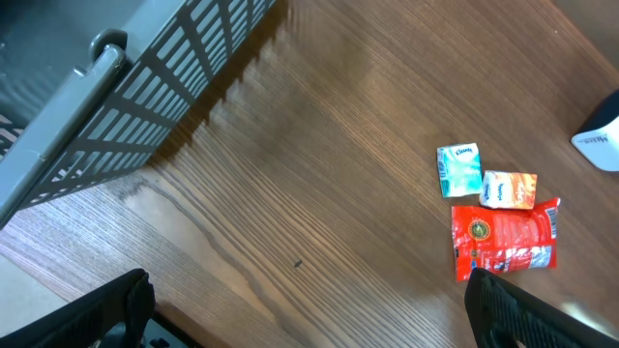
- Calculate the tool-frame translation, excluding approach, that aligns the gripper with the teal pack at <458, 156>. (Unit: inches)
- To line the gripper up with the teal pack at <458, 156> in its own frame, it should move 8.2 in to the right and 3.8 in down.
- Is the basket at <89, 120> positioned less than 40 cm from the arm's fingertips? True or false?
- True
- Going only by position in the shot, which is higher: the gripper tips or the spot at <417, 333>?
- In the shot, the gripper tips appear higher than the spot at <417, 333>.
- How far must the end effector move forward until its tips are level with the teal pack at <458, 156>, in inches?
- Looks like 13.2 in.
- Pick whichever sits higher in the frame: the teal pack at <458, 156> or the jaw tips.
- The teal pack at <458, 156> is higher in the frame.
